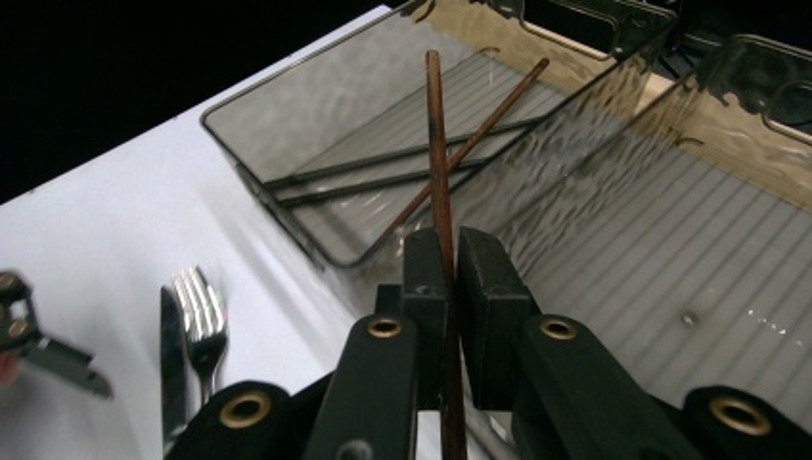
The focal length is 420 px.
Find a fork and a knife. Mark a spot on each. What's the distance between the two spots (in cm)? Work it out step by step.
Fork: pixel (202, 303), depth: about 26.0 cm
Knife: pixel (173, 365), depth: about 23.5 cm
Offset in the image plane: about 3.1 cm
Depth offset = 26.0 - 23.5 = 2.5 cm
Straight-line distance = sqrt(offset in the image plane^2 + depth offset^2) = sqrt(3.1^2 + 2.5^2) = 4.0 cm
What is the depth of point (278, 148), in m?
0.300
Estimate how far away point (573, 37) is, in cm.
31.6
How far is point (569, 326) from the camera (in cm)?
6.8
